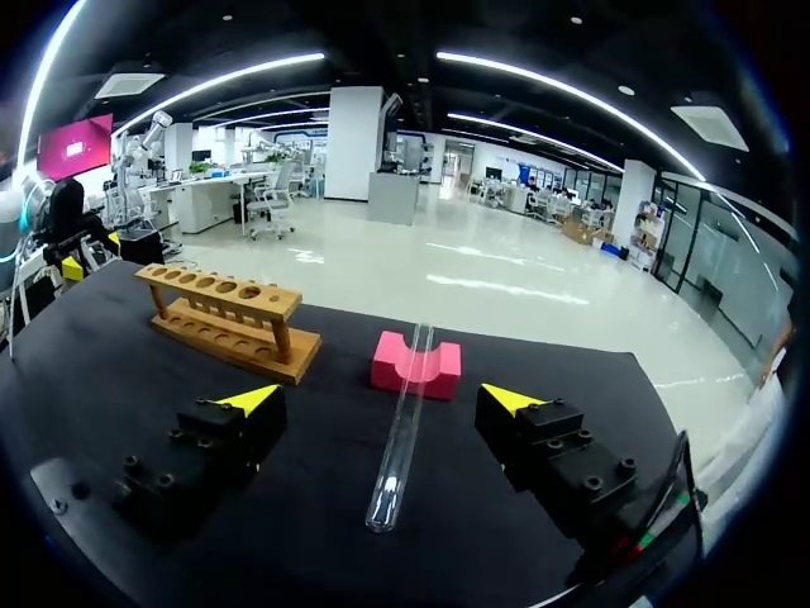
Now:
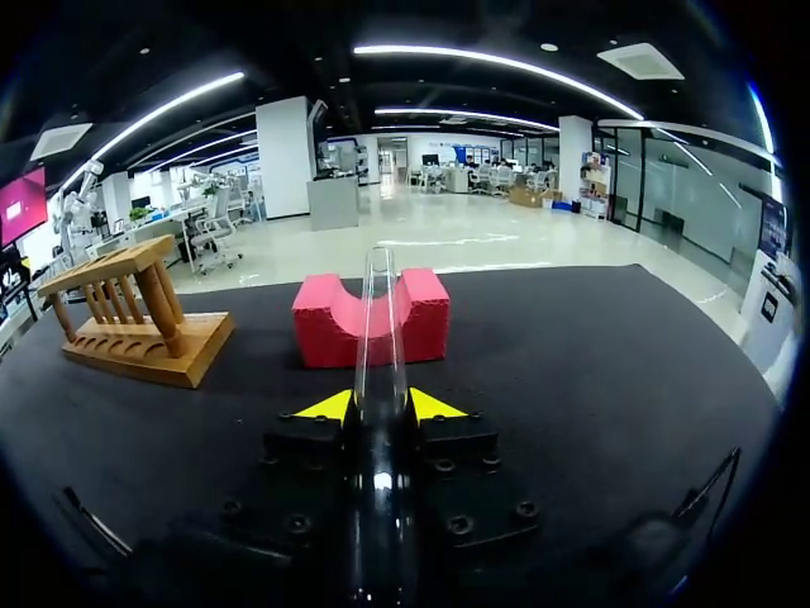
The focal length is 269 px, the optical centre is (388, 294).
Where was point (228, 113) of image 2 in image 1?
[303, 88]
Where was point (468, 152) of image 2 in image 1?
[532, 173]
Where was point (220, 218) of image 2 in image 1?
[280, 190]
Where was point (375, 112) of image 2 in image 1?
[448, 115]
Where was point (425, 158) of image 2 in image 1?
[489, 171]
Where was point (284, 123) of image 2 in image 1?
[357, 109]
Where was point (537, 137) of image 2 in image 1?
[601, 173]
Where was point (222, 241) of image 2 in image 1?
[277, 212]
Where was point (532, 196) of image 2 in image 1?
[584, 233]
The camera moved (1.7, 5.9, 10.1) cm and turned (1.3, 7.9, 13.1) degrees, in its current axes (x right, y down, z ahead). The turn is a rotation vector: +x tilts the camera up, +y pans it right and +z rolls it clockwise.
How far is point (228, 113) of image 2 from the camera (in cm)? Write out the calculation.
Match in image 1: (303, 88)
Lens distortion: too large to triangulate
Estimated depth: about 361.9 cm
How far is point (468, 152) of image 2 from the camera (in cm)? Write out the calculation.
Match in image 1: (532, 173)
Lens distortion: too large to triangulate
Estimated depth: about 513.7 cm
